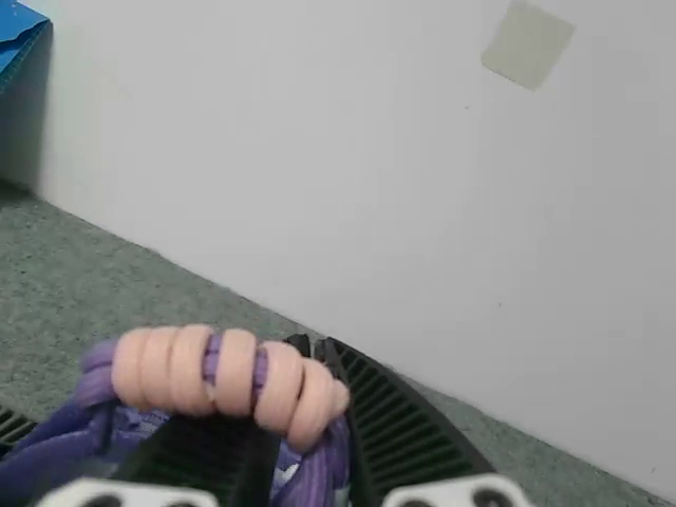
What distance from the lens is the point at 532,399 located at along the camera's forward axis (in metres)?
0.534

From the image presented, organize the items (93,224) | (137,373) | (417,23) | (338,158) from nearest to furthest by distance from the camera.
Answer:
(137,373)
(417,23)
(338,158)
(93,224)

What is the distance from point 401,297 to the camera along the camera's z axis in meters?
0.533

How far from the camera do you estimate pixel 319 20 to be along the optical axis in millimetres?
453

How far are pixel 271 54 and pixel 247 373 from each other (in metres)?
0.453

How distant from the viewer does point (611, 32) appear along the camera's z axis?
1.294 feet

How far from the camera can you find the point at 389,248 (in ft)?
1.695

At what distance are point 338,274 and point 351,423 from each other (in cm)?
44.9

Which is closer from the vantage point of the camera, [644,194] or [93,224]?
[644,194]

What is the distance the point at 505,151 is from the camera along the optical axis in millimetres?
450

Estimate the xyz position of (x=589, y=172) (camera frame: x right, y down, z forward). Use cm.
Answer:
(22.1, -7.5, 43.8)

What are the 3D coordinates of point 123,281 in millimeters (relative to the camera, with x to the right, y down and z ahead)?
(-251, 31, 533)

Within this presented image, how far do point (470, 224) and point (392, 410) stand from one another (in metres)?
0.409

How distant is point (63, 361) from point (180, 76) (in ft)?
1.011

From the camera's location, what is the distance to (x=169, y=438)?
84mm

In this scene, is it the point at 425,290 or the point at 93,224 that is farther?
the point at 93,224

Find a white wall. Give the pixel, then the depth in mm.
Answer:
(369, 160), 488 mm

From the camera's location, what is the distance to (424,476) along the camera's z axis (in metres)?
0.078
